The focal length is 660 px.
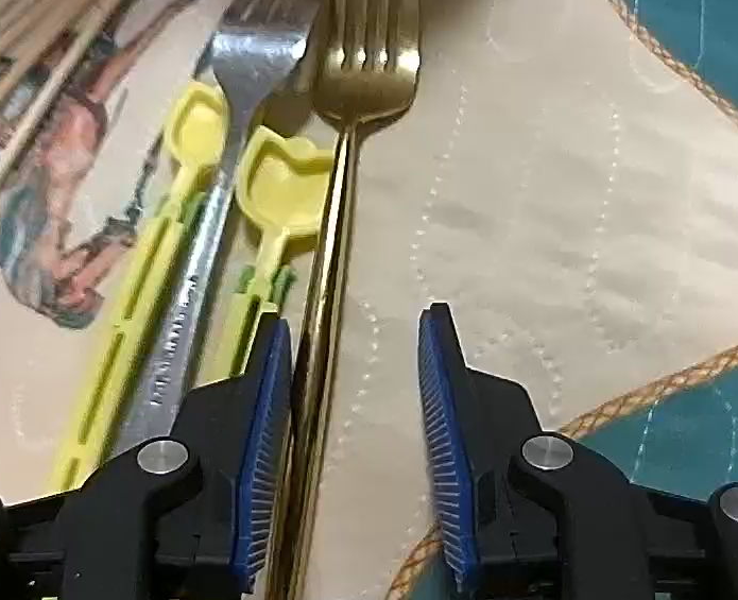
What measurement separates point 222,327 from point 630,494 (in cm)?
9.2

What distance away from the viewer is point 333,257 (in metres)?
0.139

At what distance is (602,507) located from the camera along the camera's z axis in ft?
0.237

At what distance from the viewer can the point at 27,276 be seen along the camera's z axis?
152 millimetres

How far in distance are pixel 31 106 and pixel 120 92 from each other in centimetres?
3.1

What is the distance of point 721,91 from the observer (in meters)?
0.141

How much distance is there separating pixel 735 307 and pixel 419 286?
69 millimetres

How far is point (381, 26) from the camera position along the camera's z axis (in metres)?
0.158

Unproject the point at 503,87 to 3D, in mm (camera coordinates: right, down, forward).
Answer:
(33, -51, 151)

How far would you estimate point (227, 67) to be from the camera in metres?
0.150

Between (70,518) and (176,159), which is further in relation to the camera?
(176,159)

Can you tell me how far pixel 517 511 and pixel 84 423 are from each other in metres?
0.095

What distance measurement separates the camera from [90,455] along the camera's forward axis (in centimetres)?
12.9

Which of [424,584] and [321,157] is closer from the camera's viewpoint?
[424,584]

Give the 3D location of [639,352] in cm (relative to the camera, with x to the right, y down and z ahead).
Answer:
(5.4, 1.2, 12.5)

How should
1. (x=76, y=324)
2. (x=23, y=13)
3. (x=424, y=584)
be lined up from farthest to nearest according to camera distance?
(x=23, y=13) → (x=76, y=324) → (x=424, y=584)

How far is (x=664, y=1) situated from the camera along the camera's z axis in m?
0.152
